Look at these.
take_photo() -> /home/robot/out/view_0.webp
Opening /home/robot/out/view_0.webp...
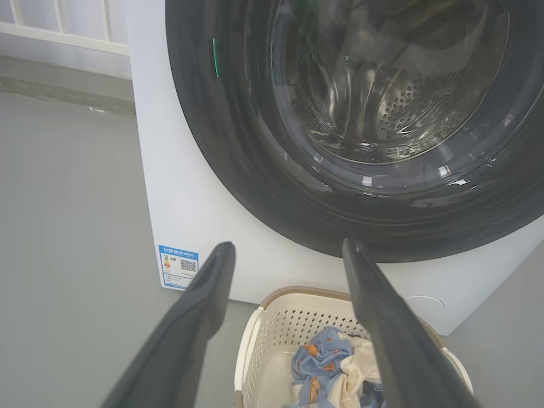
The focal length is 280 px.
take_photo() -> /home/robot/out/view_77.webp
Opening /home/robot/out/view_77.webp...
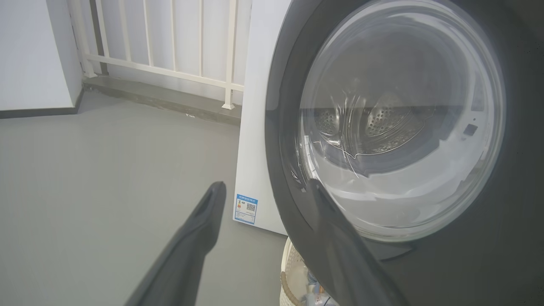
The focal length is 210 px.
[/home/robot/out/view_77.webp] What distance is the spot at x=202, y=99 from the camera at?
1323 mm
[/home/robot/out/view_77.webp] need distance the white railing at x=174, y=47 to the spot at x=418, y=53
1170 mm
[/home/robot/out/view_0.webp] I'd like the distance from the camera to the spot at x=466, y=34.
269 mm
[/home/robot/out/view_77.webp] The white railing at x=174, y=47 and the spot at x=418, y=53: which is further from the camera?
the white railing at x=174, y=47
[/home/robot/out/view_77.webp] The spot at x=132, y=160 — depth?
847 mm
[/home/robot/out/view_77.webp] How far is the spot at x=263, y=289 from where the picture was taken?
509 mm
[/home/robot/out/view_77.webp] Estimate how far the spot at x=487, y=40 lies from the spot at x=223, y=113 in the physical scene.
1088 mm
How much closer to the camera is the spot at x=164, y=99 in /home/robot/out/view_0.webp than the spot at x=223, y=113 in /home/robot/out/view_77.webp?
888 mm
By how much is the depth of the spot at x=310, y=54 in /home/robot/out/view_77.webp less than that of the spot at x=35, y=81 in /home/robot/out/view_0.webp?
618 mm
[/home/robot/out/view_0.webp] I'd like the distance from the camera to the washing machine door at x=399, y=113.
337 mm
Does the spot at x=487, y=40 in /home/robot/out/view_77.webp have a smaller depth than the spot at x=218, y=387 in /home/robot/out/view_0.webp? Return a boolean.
true
